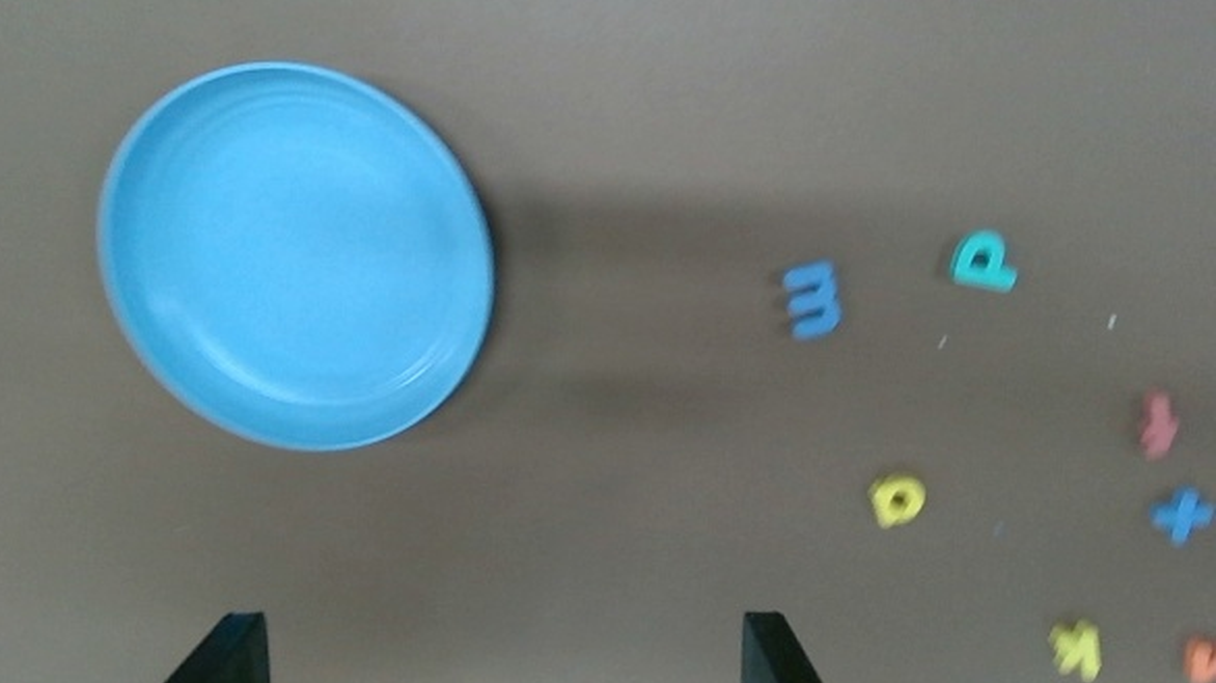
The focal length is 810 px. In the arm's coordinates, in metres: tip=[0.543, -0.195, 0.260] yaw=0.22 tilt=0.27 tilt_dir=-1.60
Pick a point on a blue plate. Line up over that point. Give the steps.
Blue plate: pixel (295, 246)
Going straight down, the gripper lands at: (571, 269)
Offset right in the picture ≈ -0.141 m
Offset up in the picture ≈ 0.015 m
Picture right, in the arm's axes = (cos(yaw), sin(yaw)) = (cos(0.22), sin(0.22)) = (0.976, 0.218)
Picture up, in the arm's axes = (-sin(yaw), cos(yaw)) = (-0.218, 0.976)
Move = offset right × picture right + offset up × picture up = -0.141 × (0.976, 0.218) + 0.015 × (-0.218, 0.976) = (-0.141, -0.016) m
New position = tip + move = (0.543, -0.195) + (-0.141, -0.016) = (0.402, -0.211) m
Distance to move = √((-0.141)² + (-0.016)²) = 0.142 m
Lined up to begin with (within 0.02 m)? 0.142 ≥ 0.02, so no
